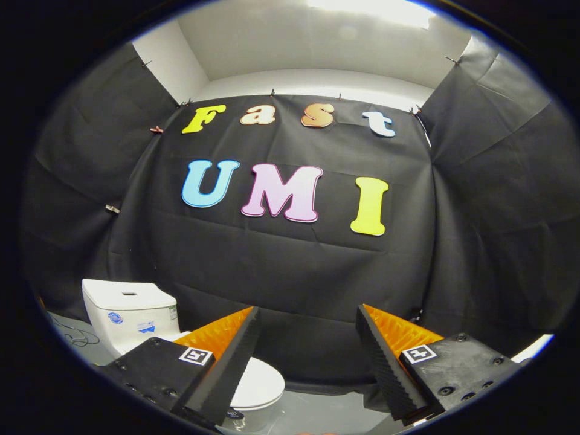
(1) Distance of the black cloth wall at pixel (306, 272) from the lens (cm)? Number only.
Solution: 77.5
(2) what is distance of the spot at (424, 212) to the camera
I need it in cm. Number only.
Solution: 76.2
(3) Could you estimate how far the spot at (312, 180) is from the camera (cm)? Number only.
Solution: 89.7
(4) What distance separates the black cloth wall at pixel (306, 272) from the spot at (197, 283) (cm)? Number only.
Solution: 52.1
(5) How far is the spot at (464, 235) from the spot at (312, 180) (cm)? Number only.
Solution: 72.5
(6) Which is the more faraway one, the spot at (440, 225) or the spot at (464, 235)?
Solution: spot at (440, 225)
(7) Measure how much further back the spot at (197, 283) is relative to the spot at (452, 257). I need it in cm. Number only.
Solution: 24.0
